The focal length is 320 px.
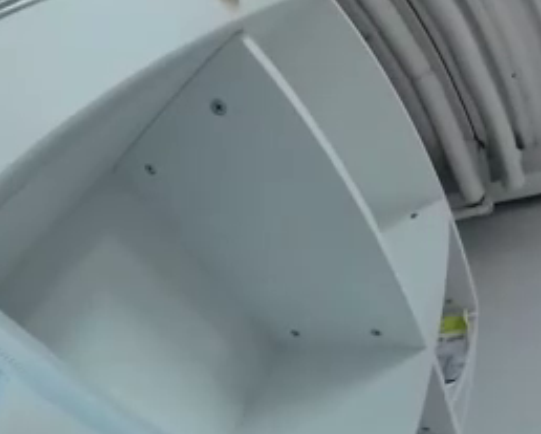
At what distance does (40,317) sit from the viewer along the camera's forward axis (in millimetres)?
254

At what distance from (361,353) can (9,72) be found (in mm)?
444

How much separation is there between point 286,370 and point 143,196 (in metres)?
0.323

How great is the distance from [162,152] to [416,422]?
40.4 cm

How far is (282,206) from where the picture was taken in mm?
320

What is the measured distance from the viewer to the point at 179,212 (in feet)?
1.246

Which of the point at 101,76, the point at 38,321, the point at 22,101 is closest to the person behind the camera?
the point at 22,101

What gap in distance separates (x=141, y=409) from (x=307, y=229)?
0.919 feet

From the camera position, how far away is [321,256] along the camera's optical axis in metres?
0.342

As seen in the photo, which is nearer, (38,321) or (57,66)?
(57,66)

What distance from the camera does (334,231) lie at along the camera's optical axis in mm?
315

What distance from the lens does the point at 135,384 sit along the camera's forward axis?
0.306 metres

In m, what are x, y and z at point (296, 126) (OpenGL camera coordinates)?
(0.022, 0.071, -0.264)

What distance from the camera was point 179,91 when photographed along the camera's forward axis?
0.884 ft

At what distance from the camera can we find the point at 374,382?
357 mm

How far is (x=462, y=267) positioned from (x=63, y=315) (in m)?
0.696

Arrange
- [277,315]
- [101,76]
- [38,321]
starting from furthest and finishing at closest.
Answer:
[277,315]
[38,321]
[101,76]

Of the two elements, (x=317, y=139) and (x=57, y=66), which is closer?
(x=57, y=66)

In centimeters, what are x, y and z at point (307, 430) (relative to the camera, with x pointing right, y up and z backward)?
(6.0, -25.8, -34.2)

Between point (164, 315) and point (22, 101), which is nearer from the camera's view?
point (22, 101)

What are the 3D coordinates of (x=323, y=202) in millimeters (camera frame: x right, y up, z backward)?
(48, 14, -299)

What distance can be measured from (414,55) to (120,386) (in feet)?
3.763

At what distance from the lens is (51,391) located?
7.3cm
